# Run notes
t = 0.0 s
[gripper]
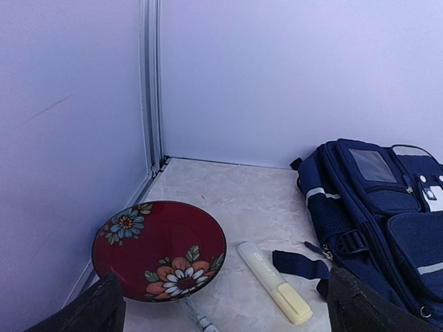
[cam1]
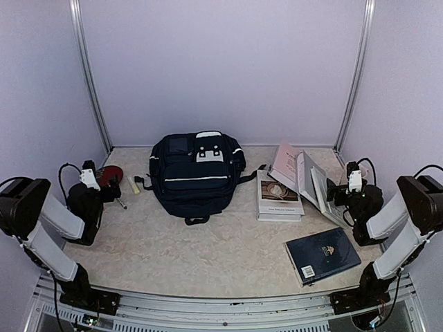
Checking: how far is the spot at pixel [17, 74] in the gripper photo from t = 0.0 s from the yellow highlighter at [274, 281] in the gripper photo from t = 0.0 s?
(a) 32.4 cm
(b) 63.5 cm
a
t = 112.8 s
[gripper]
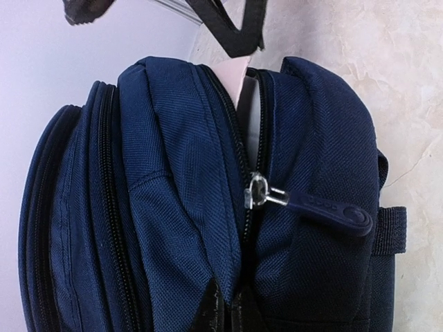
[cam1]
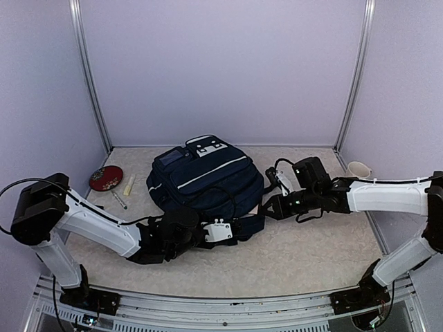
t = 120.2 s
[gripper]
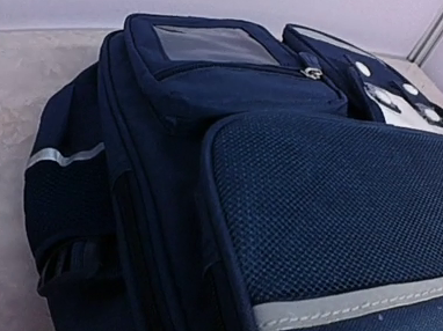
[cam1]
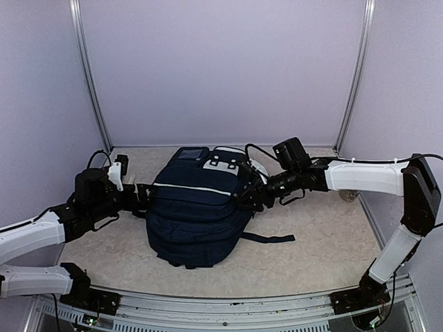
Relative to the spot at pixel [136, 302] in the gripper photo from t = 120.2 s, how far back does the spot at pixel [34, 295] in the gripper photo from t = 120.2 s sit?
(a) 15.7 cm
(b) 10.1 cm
b
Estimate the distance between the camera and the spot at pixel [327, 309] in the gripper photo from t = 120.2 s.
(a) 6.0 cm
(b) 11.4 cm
b
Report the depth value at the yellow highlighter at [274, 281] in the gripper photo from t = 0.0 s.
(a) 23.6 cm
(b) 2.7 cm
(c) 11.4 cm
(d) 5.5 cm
a
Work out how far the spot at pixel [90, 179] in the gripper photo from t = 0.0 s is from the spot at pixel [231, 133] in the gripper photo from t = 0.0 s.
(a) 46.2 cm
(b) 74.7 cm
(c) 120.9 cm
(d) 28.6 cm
d
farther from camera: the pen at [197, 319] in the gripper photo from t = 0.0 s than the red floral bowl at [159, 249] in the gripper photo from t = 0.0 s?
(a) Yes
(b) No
b
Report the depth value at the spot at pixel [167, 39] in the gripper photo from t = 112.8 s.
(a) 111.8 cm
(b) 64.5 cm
b
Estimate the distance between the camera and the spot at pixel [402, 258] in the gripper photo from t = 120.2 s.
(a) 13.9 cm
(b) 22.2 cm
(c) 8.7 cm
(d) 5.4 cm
a
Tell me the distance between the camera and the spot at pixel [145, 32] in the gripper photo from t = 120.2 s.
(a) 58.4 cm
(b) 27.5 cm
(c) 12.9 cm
b
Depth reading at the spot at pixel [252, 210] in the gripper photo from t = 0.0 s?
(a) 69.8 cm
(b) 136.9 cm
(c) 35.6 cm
c
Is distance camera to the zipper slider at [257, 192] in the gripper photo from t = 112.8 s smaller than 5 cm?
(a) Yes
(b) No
b
